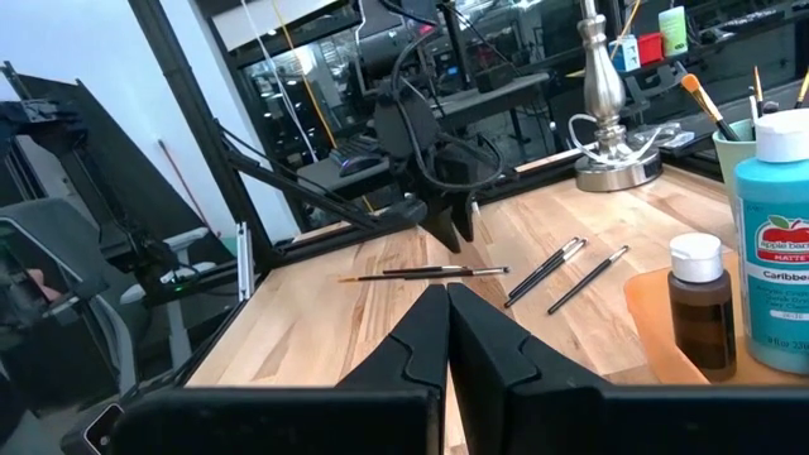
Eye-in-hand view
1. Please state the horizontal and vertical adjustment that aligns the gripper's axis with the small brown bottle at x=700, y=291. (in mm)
Move 165 millimeters to the right and 68 millimeters down.
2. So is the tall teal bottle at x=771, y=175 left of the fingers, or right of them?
Right, as far as I can tell.
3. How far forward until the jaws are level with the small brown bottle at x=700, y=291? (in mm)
124 millimeters from the fingertips.
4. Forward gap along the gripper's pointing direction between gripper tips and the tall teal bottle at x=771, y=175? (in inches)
About 4.9 inches along the axis.
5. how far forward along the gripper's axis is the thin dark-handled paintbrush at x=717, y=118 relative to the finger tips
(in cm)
Approximately 31.8 centimeters.
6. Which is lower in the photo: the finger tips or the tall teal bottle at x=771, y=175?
In the photo, the finger tips appear lower than the tall teal bottle at x=771, y=175.
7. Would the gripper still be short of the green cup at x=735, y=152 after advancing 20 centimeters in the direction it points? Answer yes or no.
yes
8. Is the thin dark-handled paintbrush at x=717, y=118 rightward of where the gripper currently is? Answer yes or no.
yes
